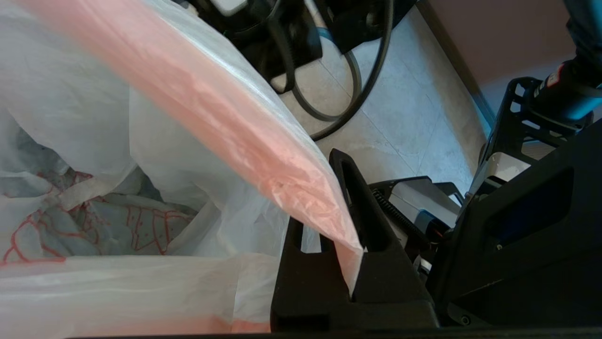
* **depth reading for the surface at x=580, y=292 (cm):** 21.5
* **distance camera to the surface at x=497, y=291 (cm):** 29.8
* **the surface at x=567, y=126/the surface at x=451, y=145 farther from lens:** surface at x=451, y=145
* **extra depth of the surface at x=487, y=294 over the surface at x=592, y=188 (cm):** 8.1
